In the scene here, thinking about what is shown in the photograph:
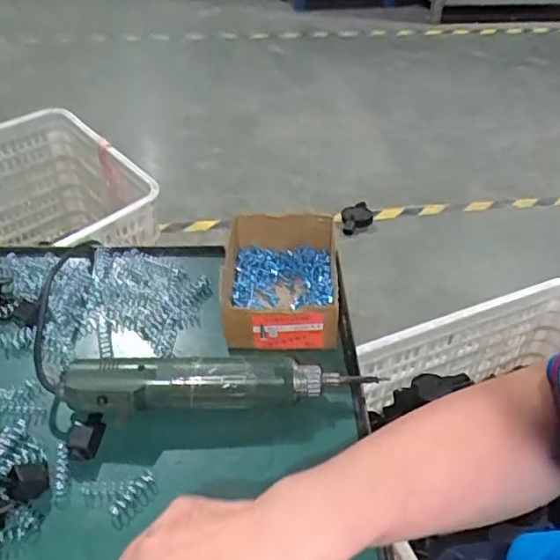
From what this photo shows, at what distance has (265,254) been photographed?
1.973 ft

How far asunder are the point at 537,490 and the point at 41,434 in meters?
0.363

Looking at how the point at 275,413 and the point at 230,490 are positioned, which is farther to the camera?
the point at 275,413

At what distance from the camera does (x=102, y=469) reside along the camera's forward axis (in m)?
0.433

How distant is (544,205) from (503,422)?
2.356 metres

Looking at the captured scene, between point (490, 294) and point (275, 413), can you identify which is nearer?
point (275, 413)

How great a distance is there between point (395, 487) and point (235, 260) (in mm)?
312

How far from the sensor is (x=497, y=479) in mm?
343

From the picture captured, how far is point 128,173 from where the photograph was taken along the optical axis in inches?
49.75

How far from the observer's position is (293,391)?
46.0 centimetres

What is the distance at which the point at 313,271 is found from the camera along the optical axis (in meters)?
0.585

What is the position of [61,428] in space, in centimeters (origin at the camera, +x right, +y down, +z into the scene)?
(-17.8, 12.1, 46.5)

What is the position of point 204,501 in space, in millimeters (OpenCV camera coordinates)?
(-45, 132, 341)

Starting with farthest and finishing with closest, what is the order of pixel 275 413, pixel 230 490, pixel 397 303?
pixel 397 303 > pixel 275 413 > pixel 230 490

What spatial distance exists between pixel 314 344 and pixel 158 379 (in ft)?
0.470

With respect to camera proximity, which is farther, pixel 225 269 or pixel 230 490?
pixel 225 269

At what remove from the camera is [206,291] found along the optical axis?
56.7 centimetres

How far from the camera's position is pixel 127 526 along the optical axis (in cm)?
40.1

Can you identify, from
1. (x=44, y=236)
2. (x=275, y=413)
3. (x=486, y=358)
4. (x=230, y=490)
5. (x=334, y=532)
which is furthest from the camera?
(x=44, y=236)

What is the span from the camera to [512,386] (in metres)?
0.372

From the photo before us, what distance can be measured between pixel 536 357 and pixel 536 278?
984 mm

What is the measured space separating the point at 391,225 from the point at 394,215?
0.149m

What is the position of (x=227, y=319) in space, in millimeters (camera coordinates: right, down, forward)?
(-45, 34, 495)
